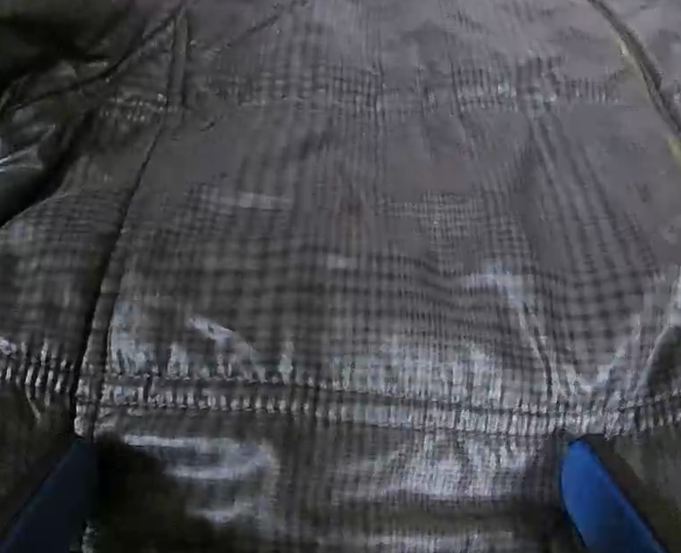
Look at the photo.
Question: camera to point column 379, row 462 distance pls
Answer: Roughly 9.6 centimetres.

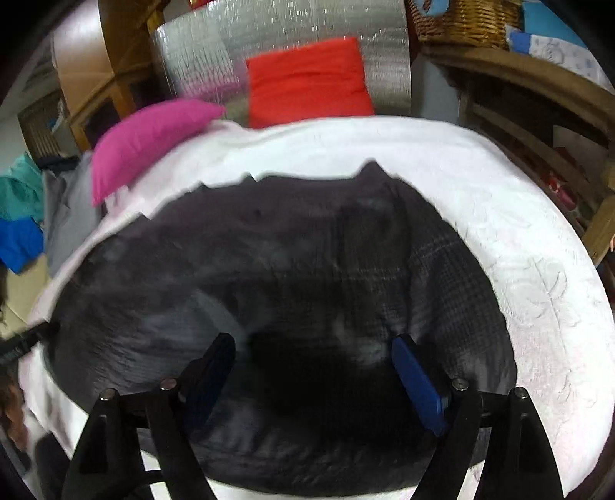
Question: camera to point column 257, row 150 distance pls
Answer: Roughly 47.4 centimetres.

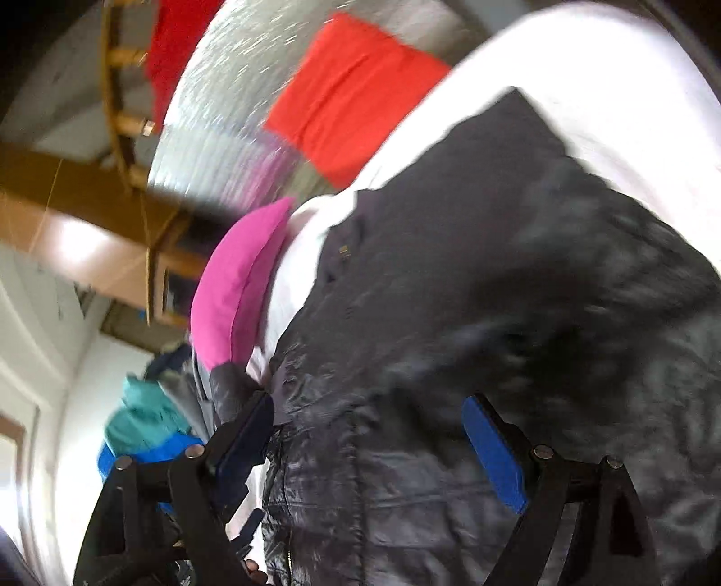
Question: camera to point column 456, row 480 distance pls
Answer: Roughly 10.8 centimetres.

